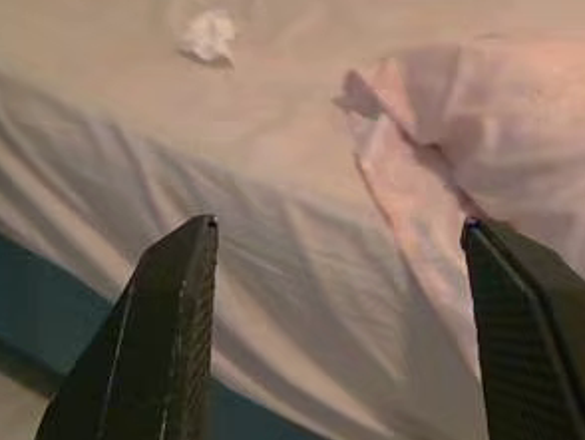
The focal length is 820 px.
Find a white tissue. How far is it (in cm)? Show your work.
Location: (207, 38)
Opposite edges: (184, 35), (235, 35)
Span in pixels = 235 - 184 = 51 px
Physical span ~ 5.1 cm
Depth = focal length * physical span / span in pixels = 820 * 5.1 / 51 = 82.0 cm
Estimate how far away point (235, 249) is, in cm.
66.2
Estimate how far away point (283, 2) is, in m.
0.923
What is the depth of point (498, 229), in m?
0.103
